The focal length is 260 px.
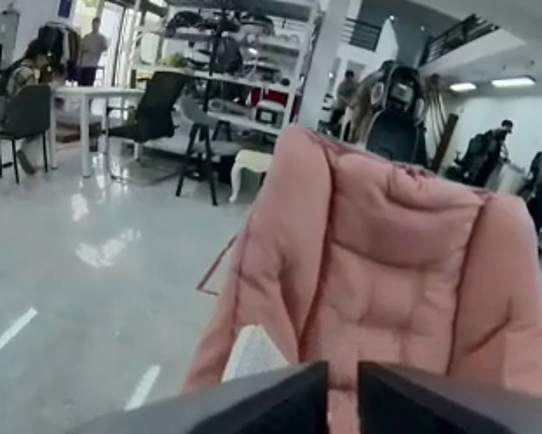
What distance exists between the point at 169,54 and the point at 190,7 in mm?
532

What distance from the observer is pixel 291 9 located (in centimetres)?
215.7

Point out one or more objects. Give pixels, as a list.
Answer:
- book [253,351]

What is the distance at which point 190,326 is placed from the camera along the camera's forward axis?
1.145m

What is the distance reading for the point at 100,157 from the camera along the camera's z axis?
8.781 feet

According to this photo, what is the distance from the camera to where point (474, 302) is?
448mm

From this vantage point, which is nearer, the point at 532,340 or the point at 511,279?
the point at 532,340

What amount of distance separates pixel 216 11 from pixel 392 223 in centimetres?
287.0

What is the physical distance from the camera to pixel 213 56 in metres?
2.282

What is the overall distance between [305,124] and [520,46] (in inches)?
121.66

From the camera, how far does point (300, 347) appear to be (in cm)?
47.5

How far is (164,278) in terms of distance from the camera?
139.0 centimetres

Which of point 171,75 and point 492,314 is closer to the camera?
point 492,314

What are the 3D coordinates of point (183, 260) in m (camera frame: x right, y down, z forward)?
(-0.510, 0.246, 1.532)

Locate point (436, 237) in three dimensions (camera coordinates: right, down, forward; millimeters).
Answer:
(355, 42, 495)

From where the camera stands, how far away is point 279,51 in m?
2.384

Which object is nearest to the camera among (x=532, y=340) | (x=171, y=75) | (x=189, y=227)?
(x=532, y=340)

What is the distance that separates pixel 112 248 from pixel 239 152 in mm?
1190
